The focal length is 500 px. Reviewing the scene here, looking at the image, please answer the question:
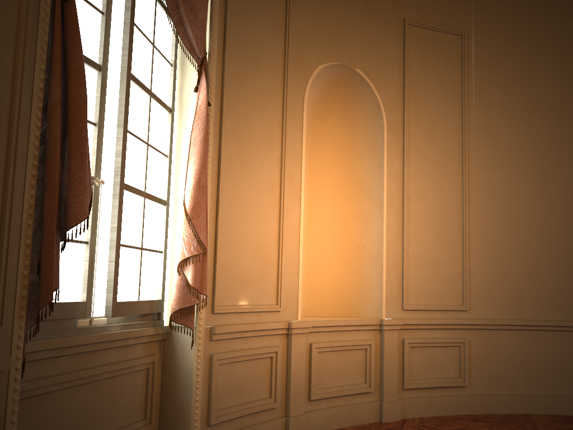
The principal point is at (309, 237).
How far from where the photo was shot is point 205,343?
10.4 ft

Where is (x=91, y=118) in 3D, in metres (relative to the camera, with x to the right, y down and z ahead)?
(-1.15, -0.63, 2.62)

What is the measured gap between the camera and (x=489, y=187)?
195 inches

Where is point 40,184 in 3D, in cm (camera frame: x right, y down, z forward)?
(-111, -22, 205)

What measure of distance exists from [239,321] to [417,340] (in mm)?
1887

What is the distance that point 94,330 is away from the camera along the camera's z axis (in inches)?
102

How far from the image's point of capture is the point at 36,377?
227 centimetres

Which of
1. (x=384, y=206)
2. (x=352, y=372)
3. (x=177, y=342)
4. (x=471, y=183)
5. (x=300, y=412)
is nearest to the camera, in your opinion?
(x=177, y=342)

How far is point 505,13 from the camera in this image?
203 inches

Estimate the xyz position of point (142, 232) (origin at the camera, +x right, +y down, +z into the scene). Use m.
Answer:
(-0.98, -0.03, 2.93)

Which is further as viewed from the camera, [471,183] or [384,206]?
[471,183]

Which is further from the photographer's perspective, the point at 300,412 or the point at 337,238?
the point at 337,238

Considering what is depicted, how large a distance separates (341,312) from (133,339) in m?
2.23

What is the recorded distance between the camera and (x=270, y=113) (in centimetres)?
381

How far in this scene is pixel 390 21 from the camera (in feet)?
15.7

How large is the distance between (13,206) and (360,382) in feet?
10.6

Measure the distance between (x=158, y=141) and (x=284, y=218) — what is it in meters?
1.13

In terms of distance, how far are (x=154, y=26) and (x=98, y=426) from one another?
235 cm

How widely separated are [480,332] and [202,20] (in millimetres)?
3660

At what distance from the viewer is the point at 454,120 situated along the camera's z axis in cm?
495

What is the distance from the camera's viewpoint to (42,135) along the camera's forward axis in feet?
6.73

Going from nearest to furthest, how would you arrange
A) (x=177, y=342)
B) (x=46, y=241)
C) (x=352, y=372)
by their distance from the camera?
(x=46, y=241)
(x=177, y=342)
(x=352, y=372)

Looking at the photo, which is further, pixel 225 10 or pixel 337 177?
pixel 337 177
